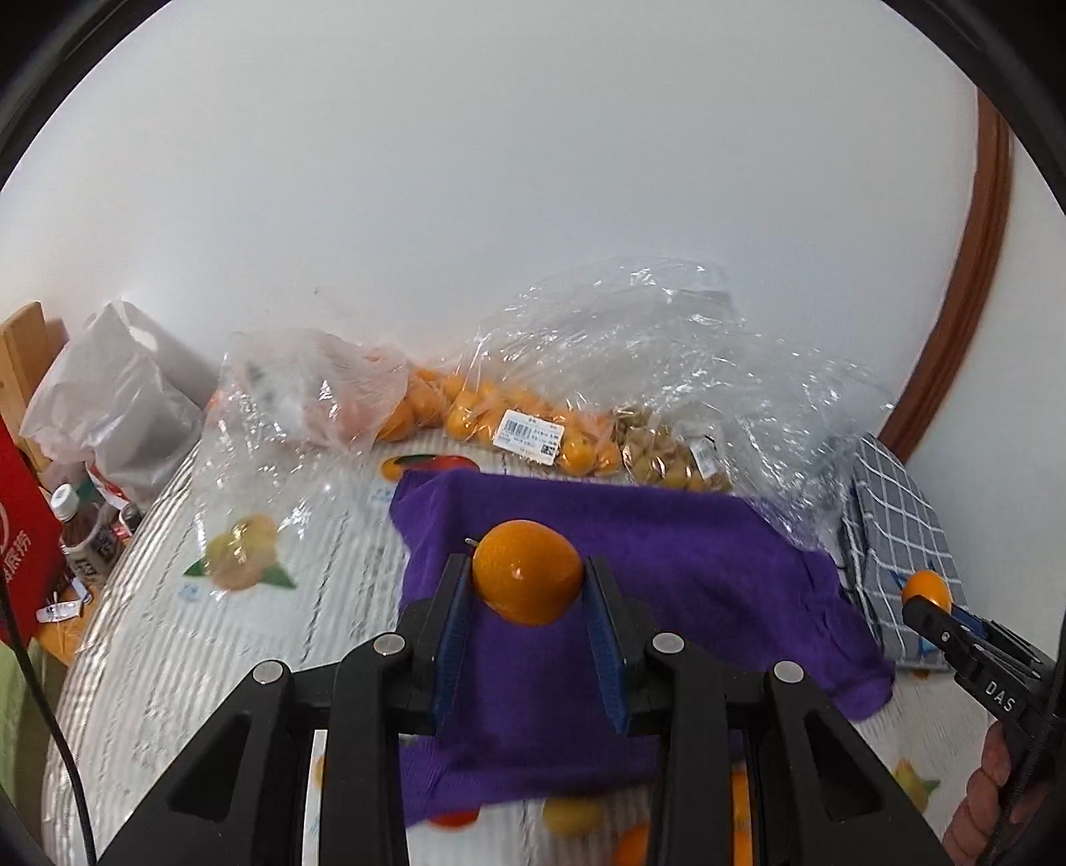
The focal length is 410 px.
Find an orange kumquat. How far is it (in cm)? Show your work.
Position in the image: (526, 571)
Edge pixels: (487, 532), (566, 610)
Size in pixels = √((566 − 487)² + (610 − 532)²) = 111 px
Actual size ≈ 3.1 cm
Distance from the camera = focal length × actual size ÷ size in pixels = 410 × 3.1 ÷ 111 = 11.5 cm
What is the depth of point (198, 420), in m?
0.39
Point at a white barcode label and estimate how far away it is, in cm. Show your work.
Position in the image: (532, 437)
Edge pixels: (497, 427), (559, 448)
Size in pixels = √((559 − 497)² + (448 − 427)²) = 65 px
Actual size ≈ 6.0 cm
Distance from the camera = focal length × actual size ÷ size in pixels = 410 × 6.0 ÷ 65 = 37.8 cm
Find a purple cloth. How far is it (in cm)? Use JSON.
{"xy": [666, 553], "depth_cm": 30.8}
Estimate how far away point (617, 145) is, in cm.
29.3
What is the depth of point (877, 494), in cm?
35.7
